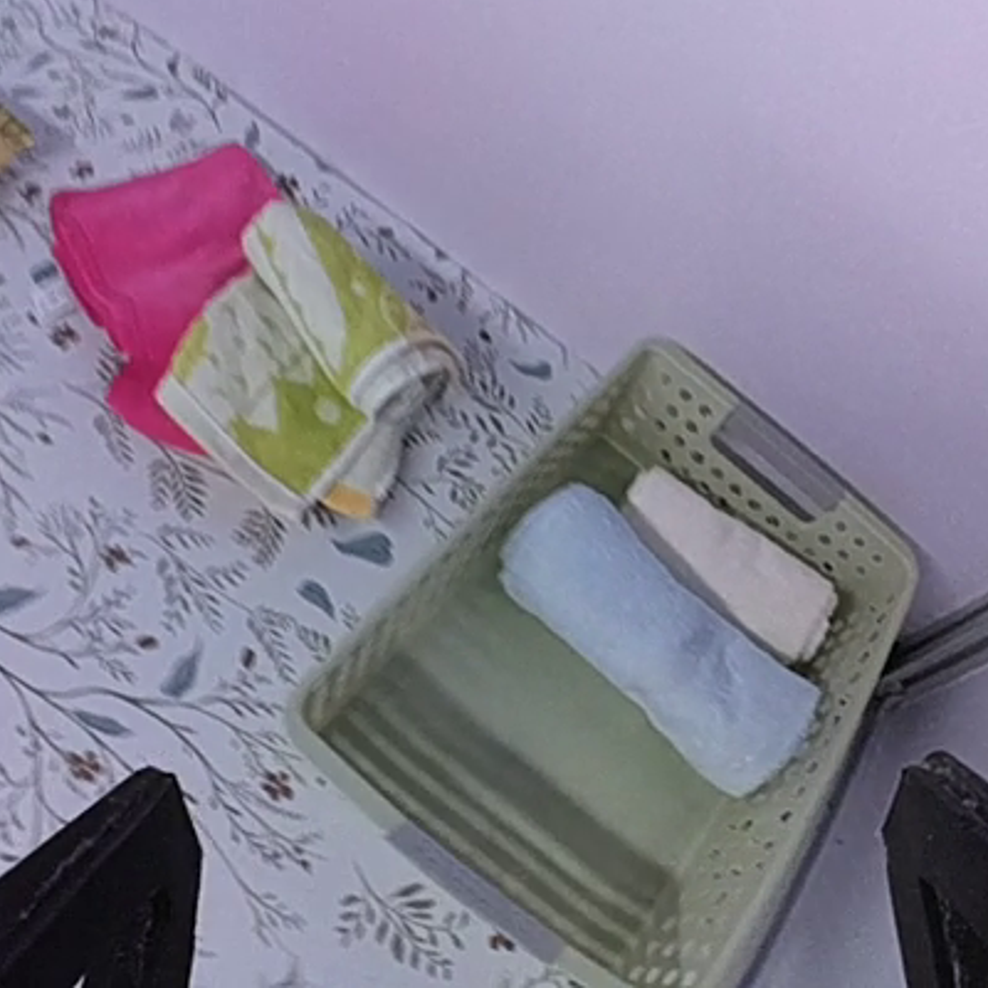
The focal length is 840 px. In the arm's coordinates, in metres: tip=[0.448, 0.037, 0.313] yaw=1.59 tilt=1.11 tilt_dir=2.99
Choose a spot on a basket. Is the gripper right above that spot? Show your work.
Basket: pixel (497, 759)
Spot straight below the gripper: (323, 895)
Error right in the picture ≈ 0.079 m
Error up in the picture ≈ 0.073 m
Picture right, in the arm's axes = (cos(yaw), sin(yaw)) = (cos(1.59), sin(1.59)) = (-0.019, 1.000)
Picture up, in the arm's axes = (-sin(yaw), cos(yaw)) = (-1.000, -0.019)
Move = error right * picture right + error up * picture up = 0.079 * (-0.019, 1.000) + 0.073 * (-1.000, -0.019) = (-0.075, 0.078) m
New position = tip + move = (0.448, 0.037) + (-0.075, 0.078) = (0.373, 0.115) m
Distance to move = sqrt((-0.075)^2 + 0.078^2) = 0.108 m
Lined up (within 0.02 m)? 0.108 >= 0.02, so no
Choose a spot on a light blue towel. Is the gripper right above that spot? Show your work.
Light blue towel: pixel (722, 702)
Spot straight below the gripper: (323, 895)
Error right in the picture ≈ 0.174 m
Error up in the picture ≈ 0.092 m
Picture right, in the arm's axes = (cos(yaw), sin(yaw)) = (cos(1.59), sin(1.59)) = (-0.019, 1.000)
Picture up, in the arm's axes = (-sin(yaw), cos(yaw)) = (-1.000, -0.019)
Move = error right * picture right + error up * picture up = 0.174 * (-0.019, 1.000) + 0.092 * (-1.000, -0.019) = (-0.095, 0.172) m
New position = tip + move = (0.448, 0.037) + (-0.095, 0.172) = (0.353, 0.209) m
Distance to move = sqrt((-0.095)^2 + 0.172^2) = 0.196 m
Lined up (within 0.02 m)? 0.196 >= 0.02, so no
